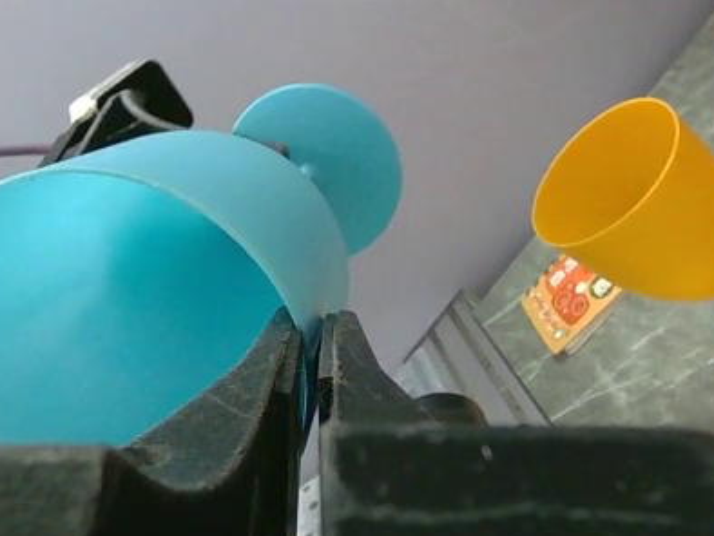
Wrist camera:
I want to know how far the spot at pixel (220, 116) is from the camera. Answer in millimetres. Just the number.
593
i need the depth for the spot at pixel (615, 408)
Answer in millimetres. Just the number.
481
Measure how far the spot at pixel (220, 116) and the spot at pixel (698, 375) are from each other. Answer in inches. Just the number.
16.0
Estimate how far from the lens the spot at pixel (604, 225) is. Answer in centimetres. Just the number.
37.5
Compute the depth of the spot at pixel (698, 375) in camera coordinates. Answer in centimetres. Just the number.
44.0
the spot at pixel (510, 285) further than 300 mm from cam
yes
